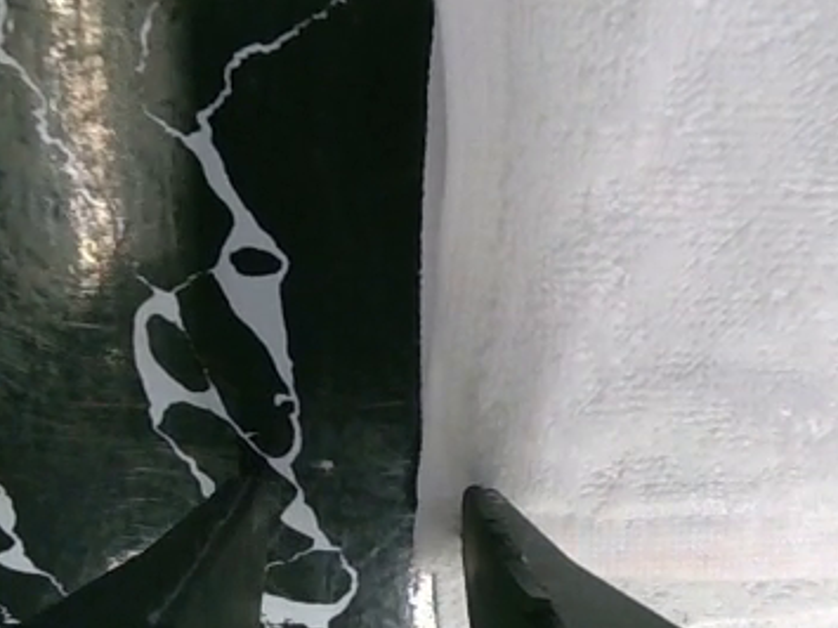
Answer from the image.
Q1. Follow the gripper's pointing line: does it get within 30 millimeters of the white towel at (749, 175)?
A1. Nope

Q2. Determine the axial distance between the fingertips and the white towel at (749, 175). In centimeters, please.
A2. 2.7

